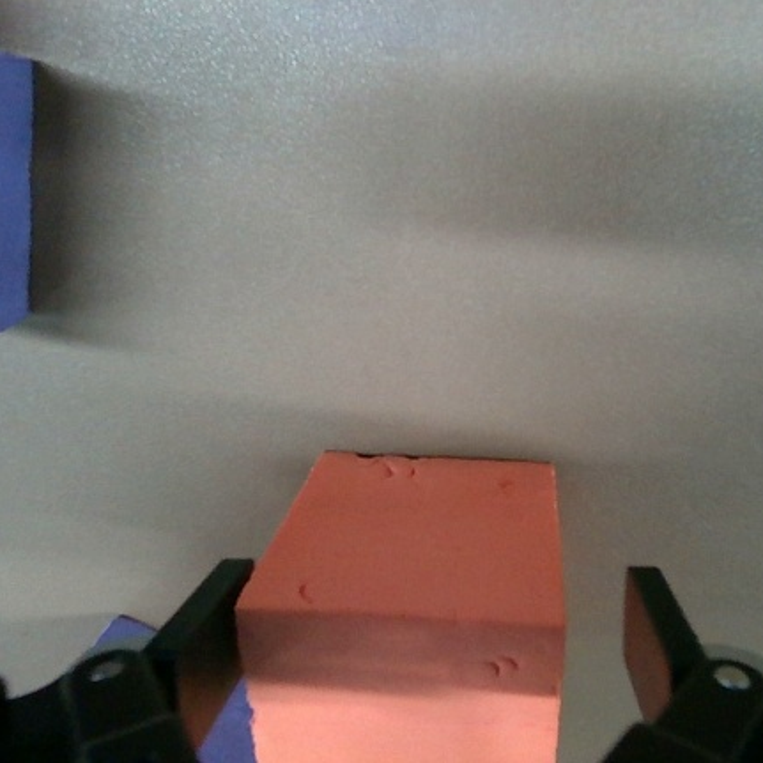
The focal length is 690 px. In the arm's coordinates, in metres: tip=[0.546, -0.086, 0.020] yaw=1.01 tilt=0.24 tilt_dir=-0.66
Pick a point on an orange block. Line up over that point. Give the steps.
Orange block: at (416, 595)
Going straight down, the gripper lands at: (440, 605)
Offset right in the picture ≈ -0.002 m
Offset up in the picture ≈ 0.025 m
Picture right, in the arm's axes = (cos(yaw), sin(yaw)) = (cos(1.01), sin(1.01)) = (0.532, 0.847)
Picture up, in the arm's axes = (-sin(yaw), cos(yaw)) = (-0.847, 0.532)
Move = offset right * picture right + offset up * picture up = -0.002 * (0.532, 0.847) + 0.025 * (-0.847, 0.532) = (-0.022, 0.012) m
New position = tip + move = (0.546, -0.086) + (-0.022, 0.012) = (0.524, -0.074) m
Distance to move = sqrt((-0.022)^2 + 0.012^2) = 0.025 m
Lined up before the move (within 0.02 m)? 0.025 >= 0.02, so no
